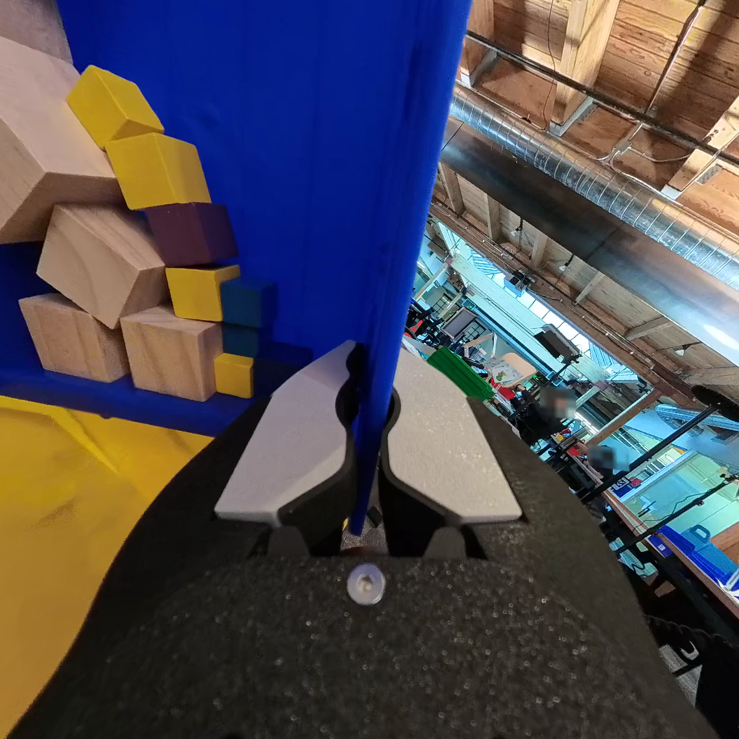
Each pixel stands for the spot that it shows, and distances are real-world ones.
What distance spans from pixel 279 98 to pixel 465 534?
175 mm

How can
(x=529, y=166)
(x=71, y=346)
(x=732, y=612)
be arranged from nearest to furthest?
(x=71, y=346) < (x=732, y=612) < (x=529, y=166)

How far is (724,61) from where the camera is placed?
7.016 ft

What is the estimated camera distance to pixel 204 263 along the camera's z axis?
0.140 metres

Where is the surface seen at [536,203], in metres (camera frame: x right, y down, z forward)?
(1.894, -1.877, 3.512)

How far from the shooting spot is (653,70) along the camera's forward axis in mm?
2493

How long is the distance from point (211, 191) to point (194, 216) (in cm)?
5.3

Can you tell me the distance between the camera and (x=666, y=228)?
258.7 centimetres

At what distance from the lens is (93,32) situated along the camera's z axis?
0.432ft

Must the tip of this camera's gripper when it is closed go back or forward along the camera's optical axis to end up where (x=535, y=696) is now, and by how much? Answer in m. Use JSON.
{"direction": "back", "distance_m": 0.104}

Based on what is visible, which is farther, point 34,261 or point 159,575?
point 34,261

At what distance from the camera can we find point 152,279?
0.139m

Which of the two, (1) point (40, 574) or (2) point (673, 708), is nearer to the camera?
(2) point (673, 708)

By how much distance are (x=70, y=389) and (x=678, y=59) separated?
401.8 cm

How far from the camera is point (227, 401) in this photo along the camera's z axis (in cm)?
15.7

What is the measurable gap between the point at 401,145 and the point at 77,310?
157 millimetres

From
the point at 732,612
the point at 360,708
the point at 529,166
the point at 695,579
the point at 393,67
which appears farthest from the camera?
the point at 529,166

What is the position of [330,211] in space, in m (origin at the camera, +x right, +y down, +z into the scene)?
(-0.019, -0.074, 0.147)

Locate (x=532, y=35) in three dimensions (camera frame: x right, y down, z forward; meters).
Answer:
(1.575, -3.225, 2.995)

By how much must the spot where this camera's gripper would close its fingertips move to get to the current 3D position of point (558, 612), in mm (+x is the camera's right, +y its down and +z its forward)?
(29, 46, -97)

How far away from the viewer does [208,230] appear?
0.138 metres

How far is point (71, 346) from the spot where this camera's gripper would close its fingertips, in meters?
0.138

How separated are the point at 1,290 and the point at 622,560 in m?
4.476

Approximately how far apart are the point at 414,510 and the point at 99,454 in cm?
23.9

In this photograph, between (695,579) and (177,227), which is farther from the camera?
(695,579)

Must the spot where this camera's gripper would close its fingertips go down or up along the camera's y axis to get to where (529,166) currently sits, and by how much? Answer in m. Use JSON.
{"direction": "up", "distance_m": 2.272}

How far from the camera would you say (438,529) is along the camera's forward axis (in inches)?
2.40
